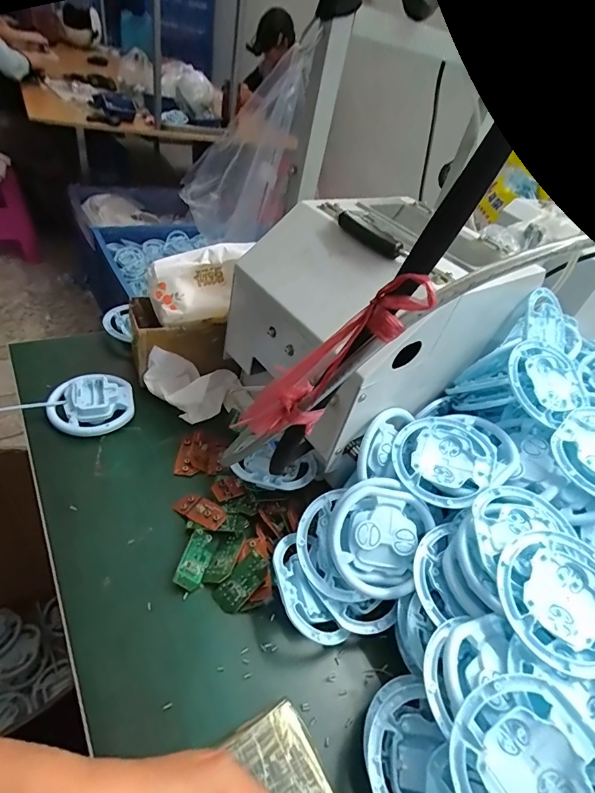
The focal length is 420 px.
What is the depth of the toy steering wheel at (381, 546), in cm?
40.4
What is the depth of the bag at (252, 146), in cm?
62.9
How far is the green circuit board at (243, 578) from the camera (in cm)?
40.7
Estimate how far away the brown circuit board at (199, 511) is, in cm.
46.0
